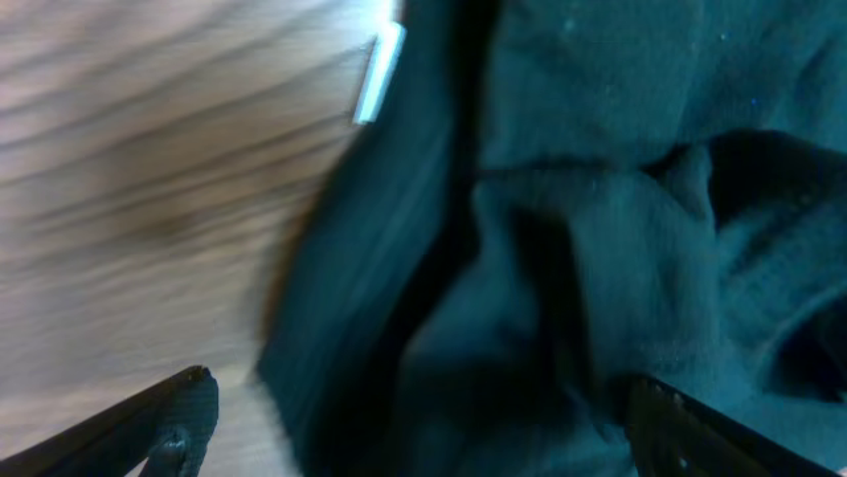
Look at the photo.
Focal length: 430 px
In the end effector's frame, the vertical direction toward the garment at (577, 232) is up.
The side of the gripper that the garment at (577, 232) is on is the right.
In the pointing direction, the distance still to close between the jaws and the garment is 2.5 centimetres.
